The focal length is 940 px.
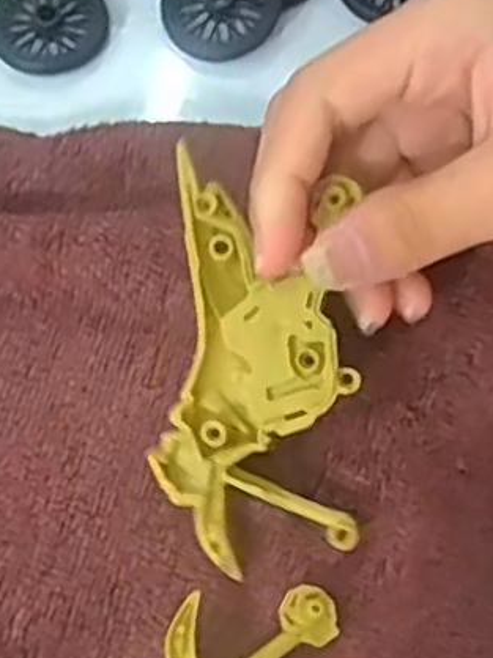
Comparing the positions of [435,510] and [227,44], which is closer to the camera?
[435,510]

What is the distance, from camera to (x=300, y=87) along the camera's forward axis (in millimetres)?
230

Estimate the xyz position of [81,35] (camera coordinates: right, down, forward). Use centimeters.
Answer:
(-5.3, -9.4, 30.5)

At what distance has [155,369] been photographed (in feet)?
0.853

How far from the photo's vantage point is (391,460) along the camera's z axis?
0.248 m

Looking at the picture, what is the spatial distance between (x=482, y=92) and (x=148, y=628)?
15.1cm

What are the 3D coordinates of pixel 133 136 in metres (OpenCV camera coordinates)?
(-0.033, -0.056, 0.276)

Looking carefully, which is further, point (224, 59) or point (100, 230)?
point (224, 59)

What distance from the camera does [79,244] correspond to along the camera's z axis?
257 mm

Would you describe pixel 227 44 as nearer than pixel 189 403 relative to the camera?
No

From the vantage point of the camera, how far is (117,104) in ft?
0.986

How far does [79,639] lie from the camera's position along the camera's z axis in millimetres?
230

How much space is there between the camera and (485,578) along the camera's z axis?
245 mm

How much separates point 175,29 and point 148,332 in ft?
0.348

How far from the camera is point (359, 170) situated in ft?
0.832

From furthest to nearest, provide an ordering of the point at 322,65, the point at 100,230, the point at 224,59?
the point at 224,59
the point at 100,230
the point at 322,65

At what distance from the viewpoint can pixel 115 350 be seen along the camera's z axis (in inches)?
10.29

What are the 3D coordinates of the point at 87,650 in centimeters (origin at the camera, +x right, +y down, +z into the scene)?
(-3.9, 8.0, 22.9)

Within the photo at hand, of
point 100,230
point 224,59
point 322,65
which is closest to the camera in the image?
point 322,65

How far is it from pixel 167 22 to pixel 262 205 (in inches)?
4.25

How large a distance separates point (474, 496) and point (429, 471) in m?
0.014

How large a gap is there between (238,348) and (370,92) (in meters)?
0.070

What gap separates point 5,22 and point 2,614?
18.5cm
